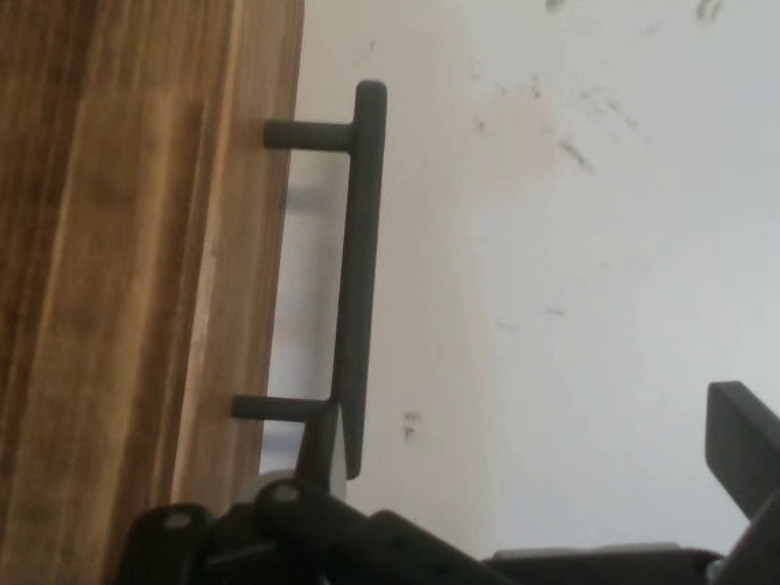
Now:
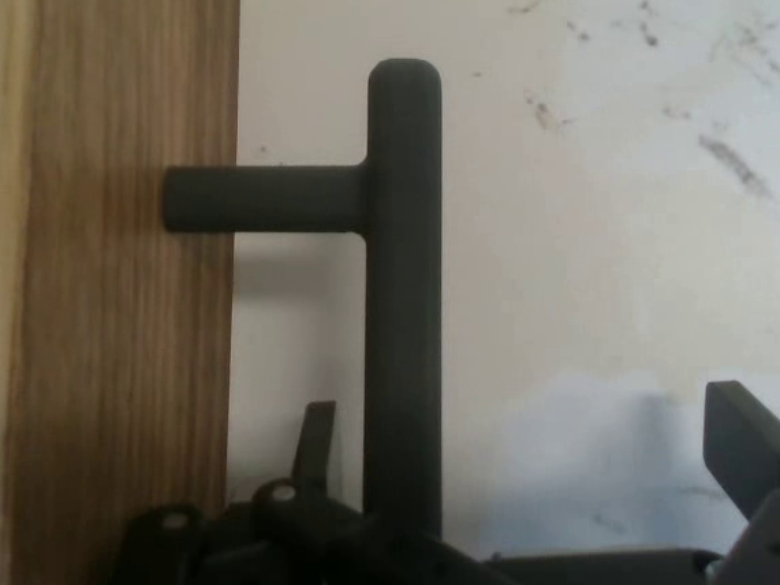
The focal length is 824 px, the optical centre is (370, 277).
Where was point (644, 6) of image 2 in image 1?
[534, 77]
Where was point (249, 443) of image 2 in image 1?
[319, 284]
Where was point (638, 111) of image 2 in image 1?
[529, 128]
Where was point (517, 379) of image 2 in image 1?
[460, 256]
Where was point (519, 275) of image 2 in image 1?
[465, 205]
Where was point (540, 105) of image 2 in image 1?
[480, 122]
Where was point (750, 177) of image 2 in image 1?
[583, 161]
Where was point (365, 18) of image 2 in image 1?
[392, 75]
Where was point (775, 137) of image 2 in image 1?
[596, 143]
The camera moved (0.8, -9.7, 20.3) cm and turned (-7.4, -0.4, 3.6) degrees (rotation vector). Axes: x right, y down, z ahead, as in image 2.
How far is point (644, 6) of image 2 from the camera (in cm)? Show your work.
Same point in image 1: (534, 77)
Lens distortion: small
With the camera's turn undone = (534, 77) rotated by (7.4, 0.4, -3.6) degrees = (530, -51)
Shift in x = 530 - 644 = -114 px
Pixels from centre = 530 - 370 = 160 px
Depth = (focal length * move right - pixels from centre * move ahead) / shift = (824 * 0.8 - 160 * 20.3) / (-114) = (659.2 - 3248) / (-114) = -2588.8 / (-114) = 22.7 cm
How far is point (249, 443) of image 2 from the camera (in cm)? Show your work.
Same point in image 1: (319, 284)
Lens distortion: small
With the camera's turn undone = (319, 284) rotated by (7.4, 0.4, -3.6) degrees = (322, 180)
Shift in y = 180 - 443 = -263 px
Pixels from centre = 180 - 277 = -97 px
Depth = (focal length * move down - pixels from centre * move ahead) / shift = (824 * (-9.7) - (-97) * 20.3) / (-263) = (-7992.8 - (-1969.1)) / (-263) = -6023.7 / (-263) = 22.9 cm
